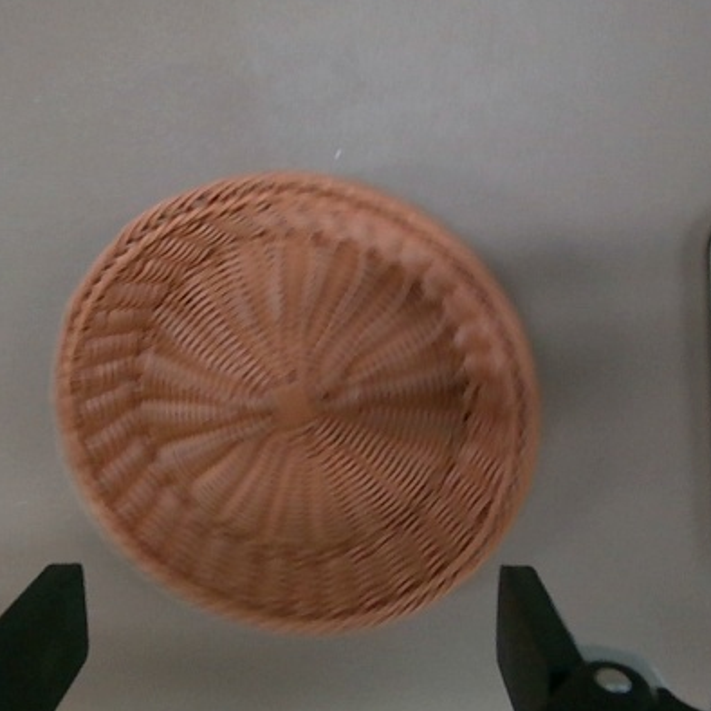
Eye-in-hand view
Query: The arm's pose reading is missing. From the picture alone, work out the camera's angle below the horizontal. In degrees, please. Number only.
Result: 73
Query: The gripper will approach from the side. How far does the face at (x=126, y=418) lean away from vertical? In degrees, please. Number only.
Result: 29
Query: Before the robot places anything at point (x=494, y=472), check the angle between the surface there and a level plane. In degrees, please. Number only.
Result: 58
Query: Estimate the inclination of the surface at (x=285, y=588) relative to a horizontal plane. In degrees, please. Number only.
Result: 55
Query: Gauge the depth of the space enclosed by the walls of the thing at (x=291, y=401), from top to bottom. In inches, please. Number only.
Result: 1.8
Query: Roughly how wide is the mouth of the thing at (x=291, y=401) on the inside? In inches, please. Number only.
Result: 10.8
